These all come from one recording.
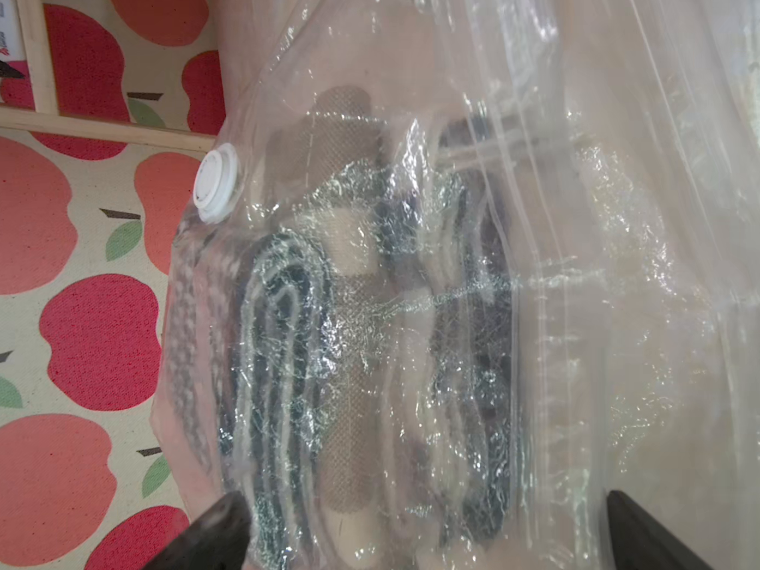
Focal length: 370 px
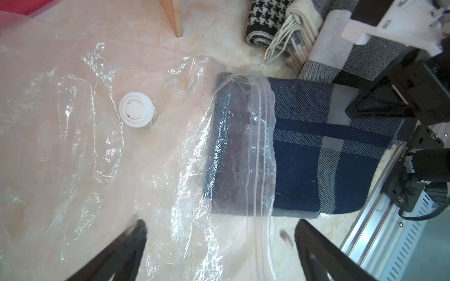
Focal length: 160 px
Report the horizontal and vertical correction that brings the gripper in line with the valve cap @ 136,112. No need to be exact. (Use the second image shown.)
left: 15 cm, up: 0 cm
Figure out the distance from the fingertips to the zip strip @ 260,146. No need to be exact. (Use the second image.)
11 cm
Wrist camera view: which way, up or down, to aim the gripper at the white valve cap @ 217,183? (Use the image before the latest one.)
up
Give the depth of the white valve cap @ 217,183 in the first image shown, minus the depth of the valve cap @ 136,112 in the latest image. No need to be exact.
-5 cm
